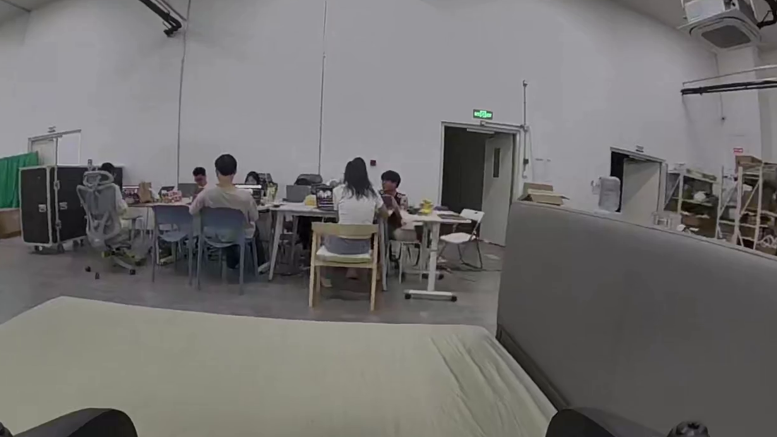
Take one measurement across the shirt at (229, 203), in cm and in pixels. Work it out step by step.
Actual size ≈ 56.7 cm
Edge pixels: (195, 196), (257, 210)
Apparent size = √((257 - 195)² + (210 - 196)²) = 64 px
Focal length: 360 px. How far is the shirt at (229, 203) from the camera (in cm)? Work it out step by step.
Depth = focal length × actual size / apparent size = 360 × 56.7 / 64 = 318.9 cm
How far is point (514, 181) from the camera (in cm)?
607.9
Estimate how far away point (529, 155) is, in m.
5.91
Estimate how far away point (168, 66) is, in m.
5.69
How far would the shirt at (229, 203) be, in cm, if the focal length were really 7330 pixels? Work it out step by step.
Depth = focal length × actual size / apparent size = 7330 × 56.7 / 64 = 6493.9 cm
